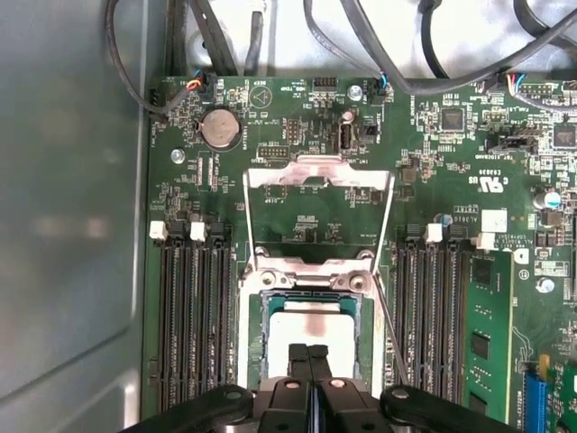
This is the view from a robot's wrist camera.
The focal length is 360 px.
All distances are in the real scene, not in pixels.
| distance the point at (567, 140) to the point at (317, 284) | 150mm |
| which farther the point at (276, 402) or the point at (317, 284) | The point at (317, 284) |
| the point at (39, 274) to the point at (175, 388) straight line | 103mm |
| the point at (142, 94) depth from viewpoint | 187mm |
| closer to camera (the point at (39, 274) vs the point at (175, 388)) | The point at (39, 274) |
